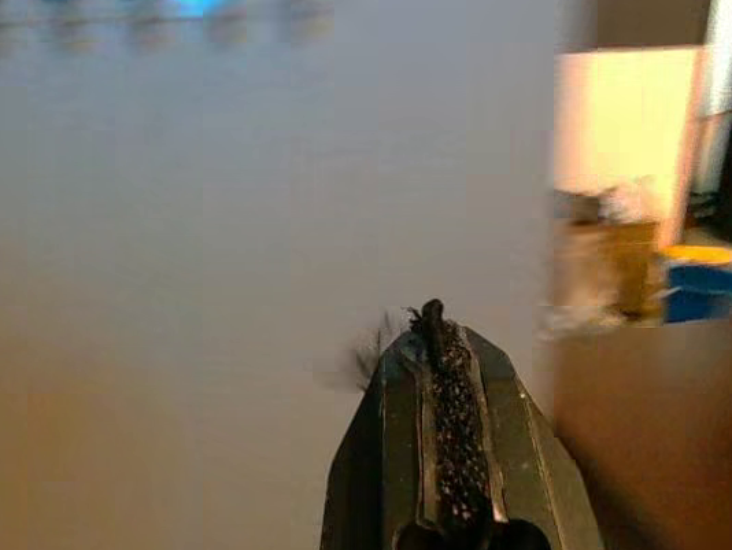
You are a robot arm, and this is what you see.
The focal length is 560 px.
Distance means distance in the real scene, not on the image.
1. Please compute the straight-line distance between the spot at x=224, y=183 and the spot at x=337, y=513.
22.4 centimetres.
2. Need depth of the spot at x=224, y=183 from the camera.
27.2 centimetres.
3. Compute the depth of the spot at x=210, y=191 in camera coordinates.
27.3 centimetres.
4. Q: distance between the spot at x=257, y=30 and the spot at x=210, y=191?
7.8 centimetres.
